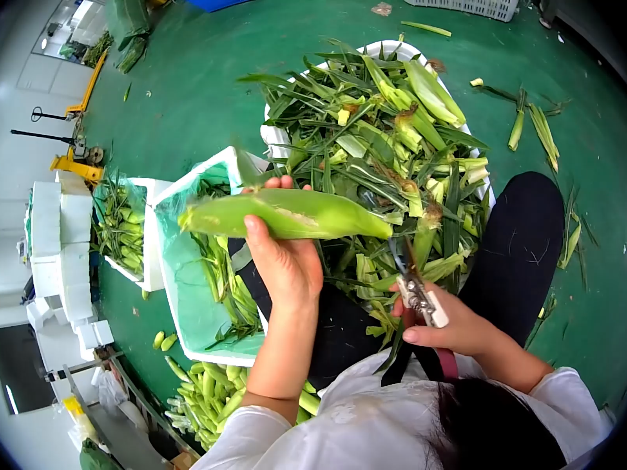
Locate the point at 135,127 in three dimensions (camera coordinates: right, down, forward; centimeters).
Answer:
(-141.4, -86.1, 138.6)

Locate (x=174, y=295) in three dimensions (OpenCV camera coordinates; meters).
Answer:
(-0.496, 0.222, 0.744)

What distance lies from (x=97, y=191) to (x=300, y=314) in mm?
1378

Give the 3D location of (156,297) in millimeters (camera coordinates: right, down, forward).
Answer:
(-1071, 438, 1361)

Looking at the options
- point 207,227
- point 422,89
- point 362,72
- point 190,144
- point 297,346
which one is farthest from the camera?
point 190,144

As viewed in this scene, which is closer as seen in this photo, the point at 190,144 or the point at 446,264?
the point at 446,264

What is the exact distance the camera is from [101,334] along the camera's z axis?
5.684 feet

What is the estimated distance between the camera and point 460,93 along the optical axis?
2.004 feet

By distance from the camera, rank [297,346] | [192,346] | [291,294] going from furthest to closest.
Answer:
[192,346] > [297,346] > [291,294]

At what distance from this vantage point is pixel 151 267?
787mm

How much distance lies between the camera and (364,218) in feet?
0.944

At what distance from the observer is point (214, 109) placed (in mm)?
1014

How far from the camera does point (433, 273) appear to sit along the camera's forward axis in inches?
16.34

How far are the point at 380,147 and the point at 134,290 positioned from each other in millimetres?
1896

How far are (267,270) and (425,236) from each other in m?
0.287

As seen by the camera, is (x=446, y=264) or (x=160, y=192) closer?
(x=446, y=264)

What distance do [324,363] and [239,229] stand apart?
12.38 inches

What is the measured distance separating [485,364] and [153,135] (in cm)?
187.0

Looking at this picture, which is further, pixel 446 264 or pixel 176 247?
pixel 176 247

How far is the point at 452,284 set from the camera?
1.336 ft

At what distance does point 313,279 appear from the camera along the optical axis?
282 millimetres

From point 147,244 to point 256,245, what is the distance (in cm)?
79.0

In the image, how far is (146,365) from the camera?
1481 millimetres
